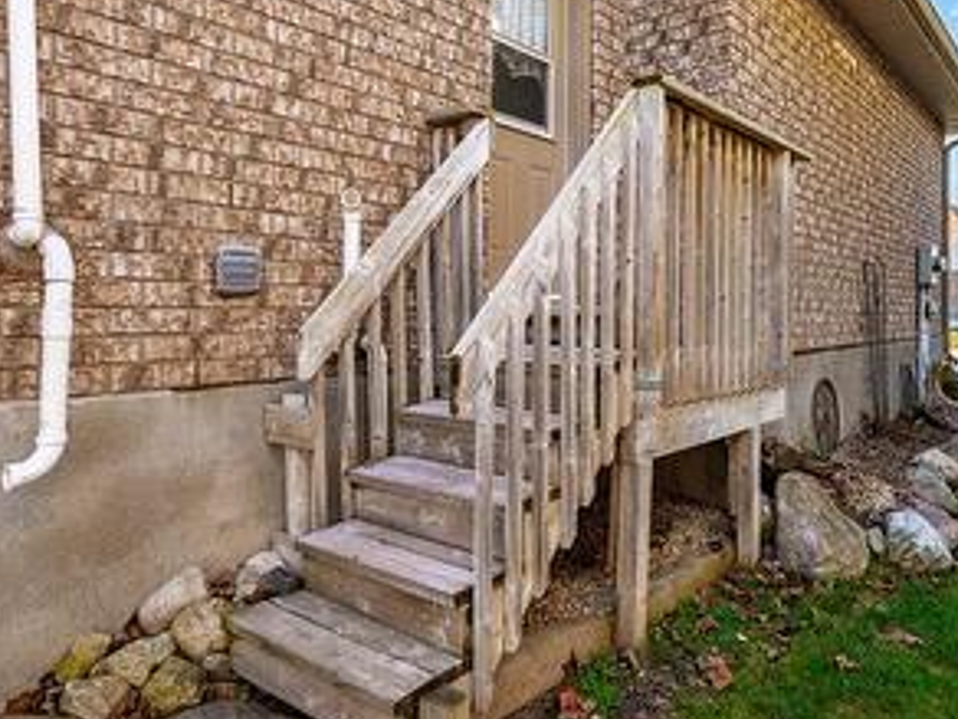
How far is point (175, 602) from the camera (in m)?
2.938
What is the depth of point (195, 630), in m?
2.832
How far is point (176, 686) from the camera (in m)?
2.631
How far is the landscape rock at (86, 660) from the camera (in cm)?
271.5
